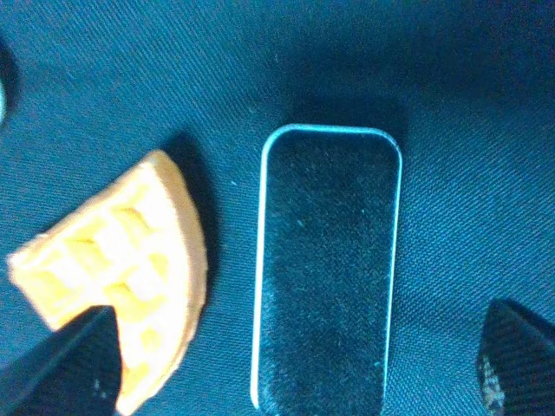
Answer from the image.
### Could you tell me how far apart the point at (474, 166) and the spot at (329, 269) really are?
7.9 cm

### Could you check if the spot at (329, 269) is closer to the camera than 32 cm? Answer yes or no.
yes

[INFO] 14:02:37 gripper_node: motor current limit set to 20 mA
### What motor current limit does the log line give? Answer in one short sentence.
The motor current limit is 20 mA.

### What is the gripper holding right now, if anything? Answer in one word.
Nothing

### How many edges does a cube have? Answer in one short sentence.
A cube has twelve edges.

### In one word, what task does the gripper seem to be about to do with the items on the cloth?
Grasping

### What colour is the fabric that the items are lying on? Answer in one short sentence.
The fabric is dark blue.

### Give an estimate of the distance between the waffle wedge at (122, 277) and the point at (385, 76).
14.4 cm

